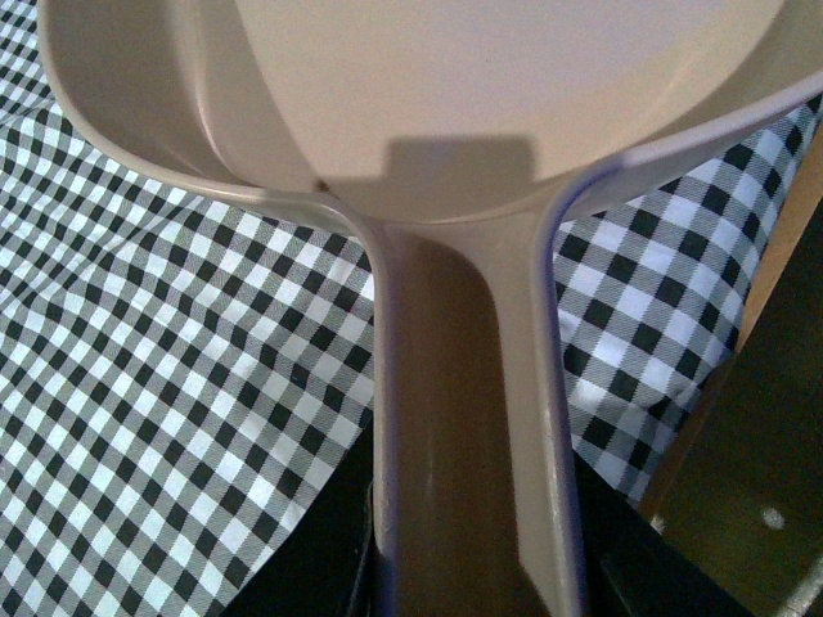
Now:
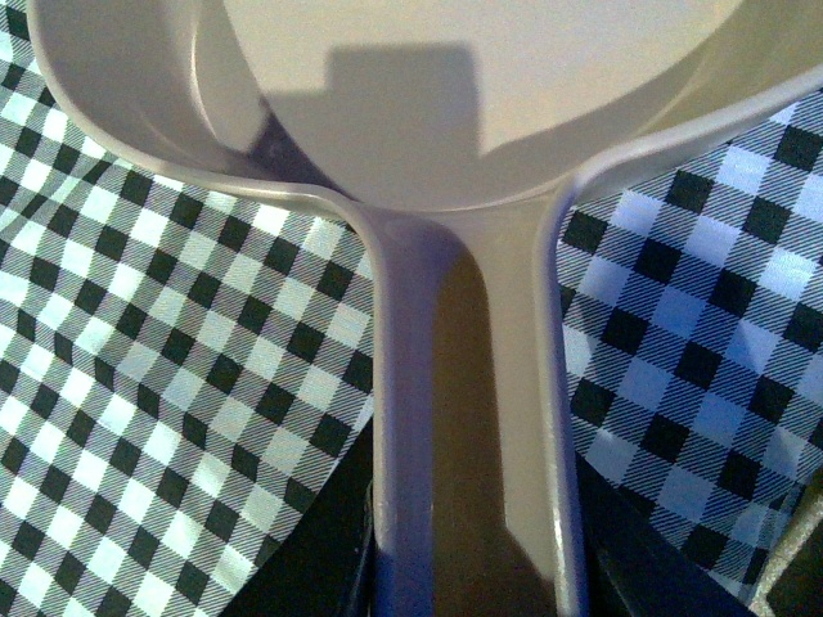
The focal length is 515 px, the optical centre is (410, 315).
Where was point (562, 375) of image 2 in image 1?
on the gripper
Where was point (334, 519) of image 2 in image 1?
on the gripper
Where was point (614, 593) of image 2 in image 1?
on the gripper
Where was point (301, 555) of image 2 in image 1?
on the gripper
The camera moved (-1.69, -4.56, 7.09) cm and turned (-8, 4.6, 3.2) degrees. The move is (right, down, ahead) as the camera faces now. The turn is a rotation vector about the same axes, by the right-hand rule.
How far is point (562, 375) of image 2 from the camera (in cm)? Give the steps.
In image 1: it moves with the camera, so can't triangulate
Estimated depth ≈ 7.2 cm
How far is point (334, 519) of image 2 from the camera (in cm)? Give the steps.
In image 1: it moves with the camera, so can't triangulate
Estimated depth ≈ 7.0 cm
